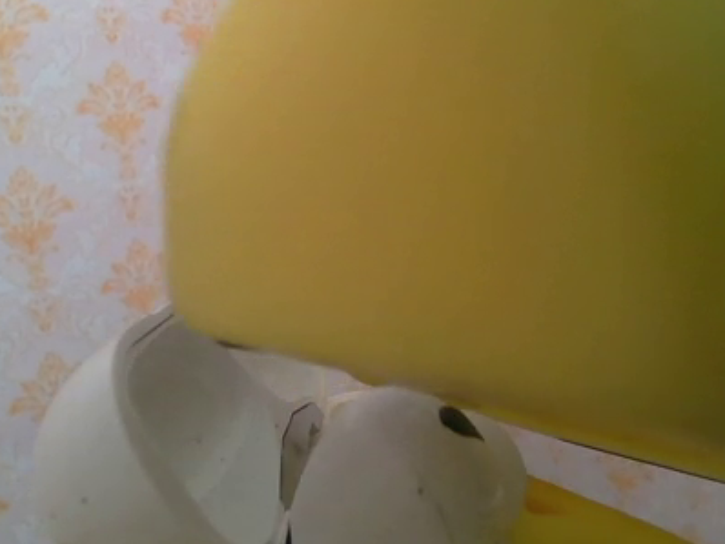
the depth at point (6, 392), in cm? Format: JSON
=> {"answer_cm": 46.3}
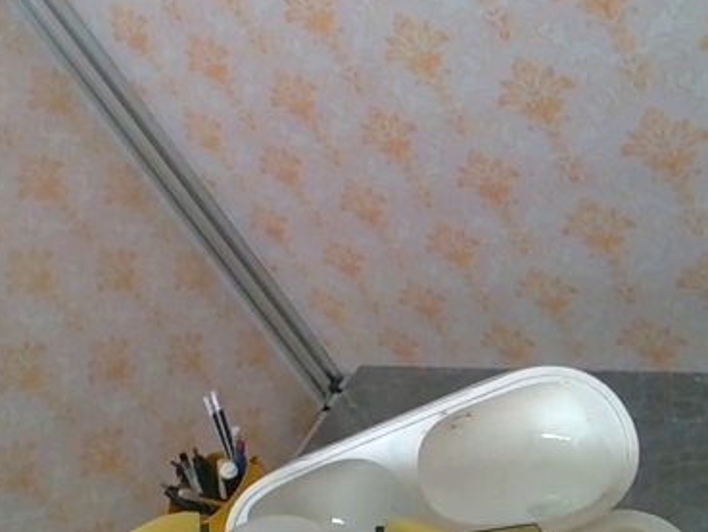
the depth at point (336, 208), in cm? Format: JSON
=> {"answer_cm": 75.2}
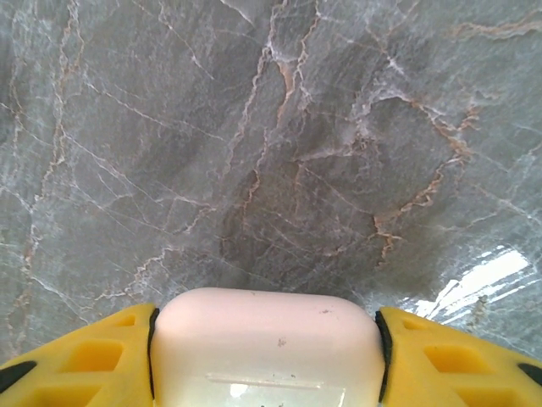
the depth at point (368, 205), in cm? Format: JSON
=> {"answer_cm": 9.6}
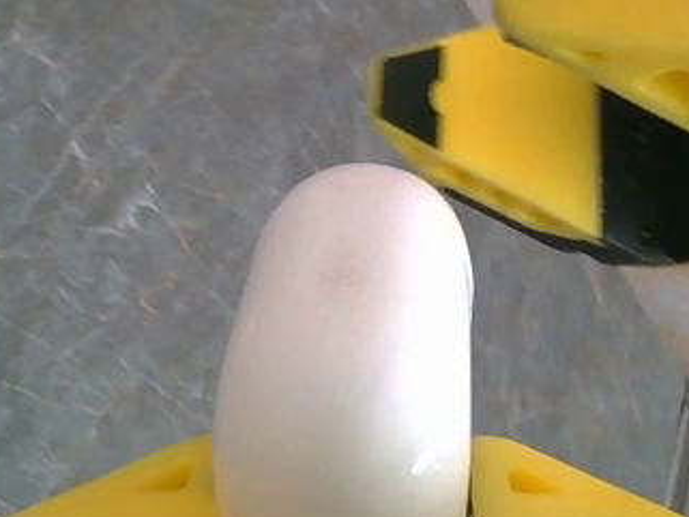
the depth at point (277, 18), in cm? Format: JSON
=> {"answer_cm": 40.9}
